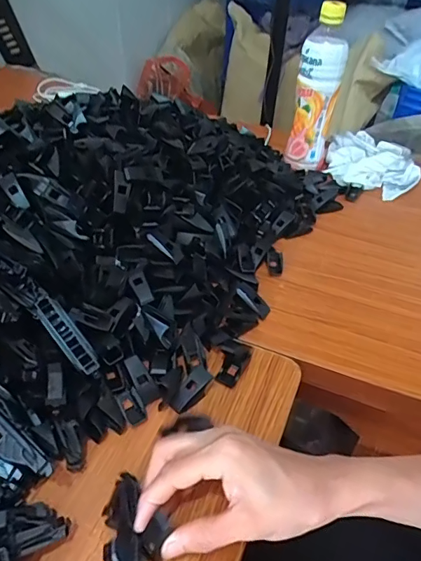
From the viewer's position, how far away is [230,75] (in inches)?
69.05

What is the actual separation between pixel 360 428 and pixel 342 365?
107 millimetres

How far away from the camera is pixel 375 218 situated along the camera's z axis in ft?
2.030

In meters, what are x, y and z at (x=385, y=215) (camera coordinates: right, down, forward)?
(0.243, -0.090, 0.632)

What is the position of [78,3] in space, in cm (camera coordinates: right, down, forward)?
(-43.4, -91.3, 154.2)

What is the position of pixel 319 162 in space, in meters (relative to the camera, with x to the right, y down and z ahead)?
(0.165, -0.178, 0.692)

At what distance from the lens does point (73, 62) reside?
5.599 feet

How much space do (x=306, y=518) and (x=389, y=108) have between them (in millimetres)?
1476

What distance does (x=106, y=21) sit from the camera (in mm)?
1597

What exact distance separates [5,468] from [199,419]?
0.461 feet

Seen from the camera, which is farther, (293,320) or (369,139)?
(369,139)

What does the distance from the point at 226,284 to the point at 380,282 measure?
0.179 meters

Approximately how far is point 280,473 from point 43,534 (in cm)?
15.2

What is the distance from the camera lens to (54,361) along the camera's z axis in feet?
1.199

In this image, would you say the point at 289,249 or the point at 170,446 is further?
the point at 289,249

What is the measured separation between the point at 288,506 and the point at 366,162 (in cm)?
52.0

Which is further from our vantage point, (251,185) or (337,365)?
(251,185)

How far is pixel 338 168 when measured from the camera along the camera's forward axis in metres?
0.666

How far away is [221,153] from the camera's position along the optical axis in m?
0.582

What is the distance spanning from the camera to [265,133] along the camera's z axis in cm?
77.5

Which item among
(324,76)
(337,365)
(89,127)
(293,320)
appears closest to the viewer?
(337,365)

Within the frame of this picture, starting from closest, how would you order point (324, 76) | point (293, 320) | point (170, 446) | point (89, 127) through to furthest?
point (170, 446) < point (293, 320) < point (89, 127) < point (324, 76)

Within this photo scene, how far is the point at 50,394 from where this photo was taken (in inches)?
13.65
